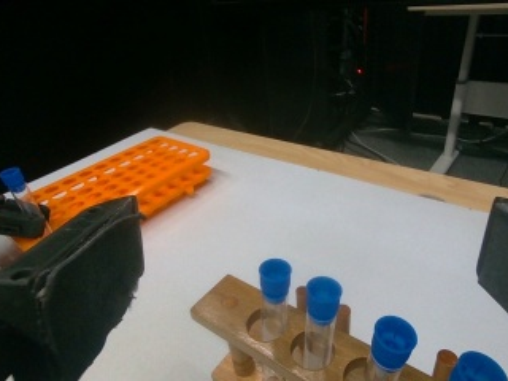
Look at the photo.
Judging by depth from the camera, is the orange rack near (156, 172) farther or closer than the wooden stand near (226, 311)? Farther.
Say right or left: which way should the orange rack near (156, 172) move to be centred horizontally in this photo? Right.
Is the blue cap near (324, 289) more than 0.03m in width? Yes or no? No.
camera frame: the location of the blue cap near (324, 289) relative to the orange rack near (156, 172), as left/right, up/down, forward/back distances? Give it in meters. Right: 0.174m / down: 0.069m / back: 0.281m.
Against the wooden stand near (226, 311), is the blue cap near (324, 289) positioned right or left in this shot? Right.
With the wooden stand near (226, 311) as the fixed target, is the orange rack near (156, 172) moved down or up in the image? Down.
